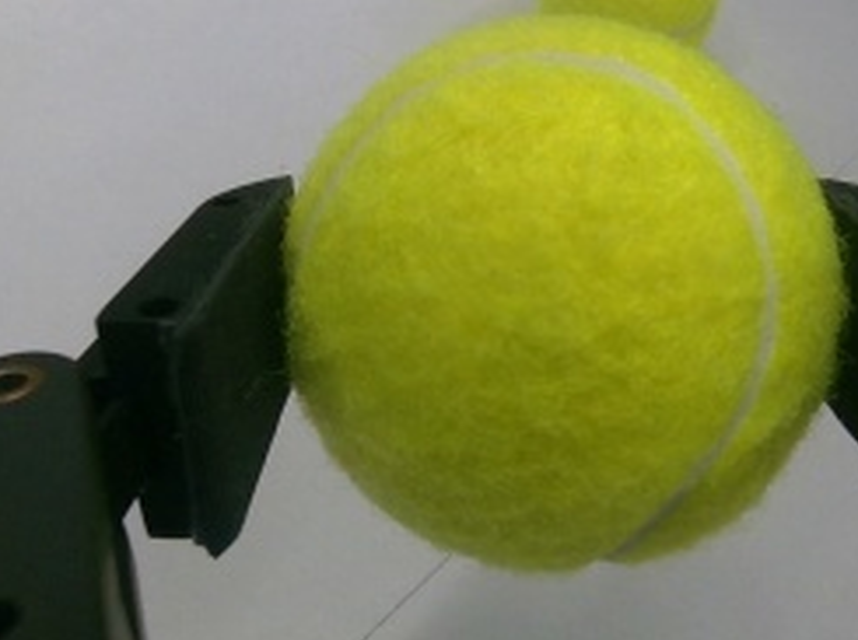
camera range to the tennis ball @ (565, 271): 7.9 centimetres.
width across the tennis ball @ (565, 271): 6.7 centimetres.
